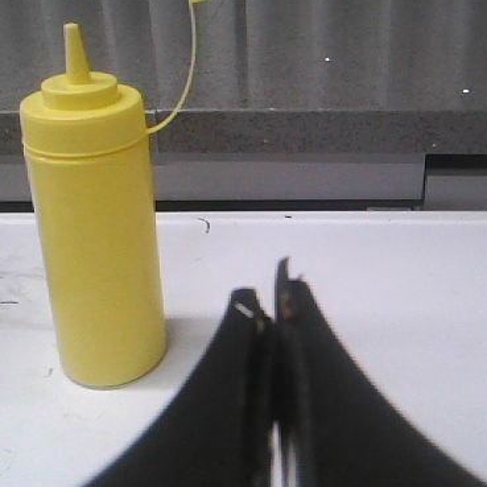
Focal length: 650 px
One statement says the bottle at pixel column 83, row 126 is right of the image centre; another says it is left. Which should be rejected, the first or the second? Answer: the first
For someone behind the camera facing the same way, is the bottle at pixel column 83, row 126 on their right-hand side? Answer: no
